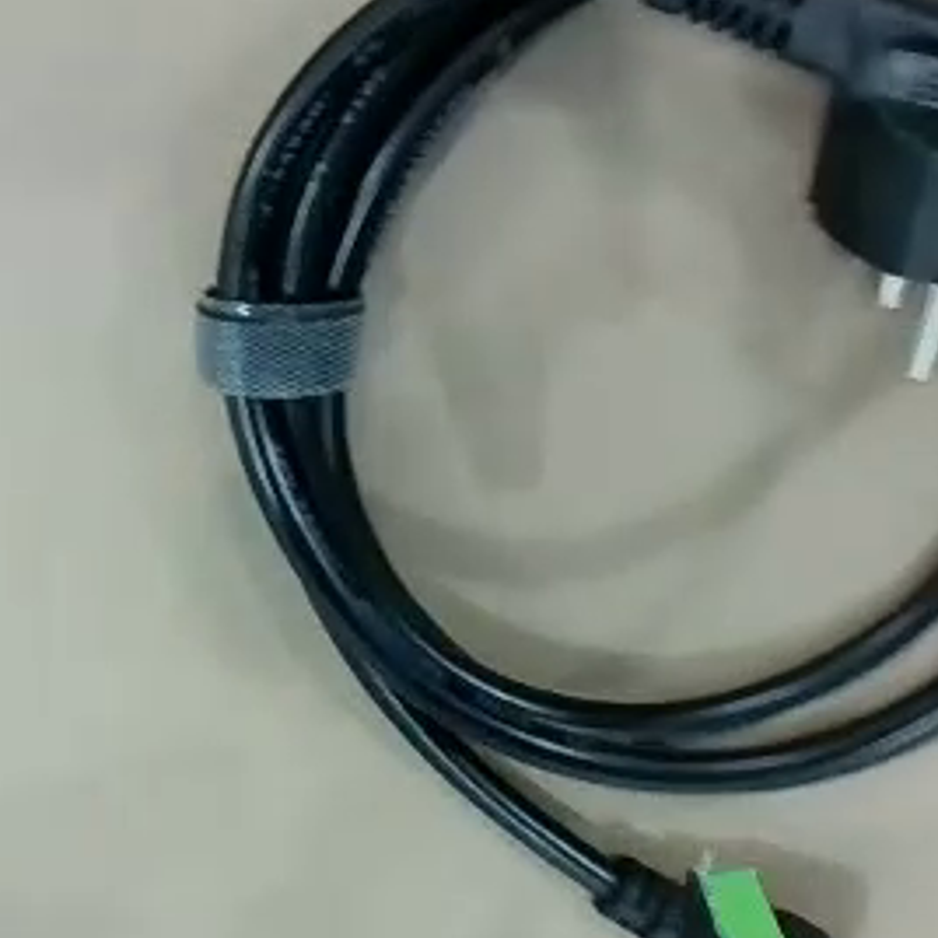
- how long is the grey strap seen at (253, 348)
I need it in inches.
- I'd say 0.8 in.
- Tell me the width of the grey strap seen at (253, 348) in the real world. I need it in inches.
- Best guess: 0.5 in.
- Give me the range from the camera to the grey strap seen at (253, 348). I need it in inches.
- About 6.4 in.
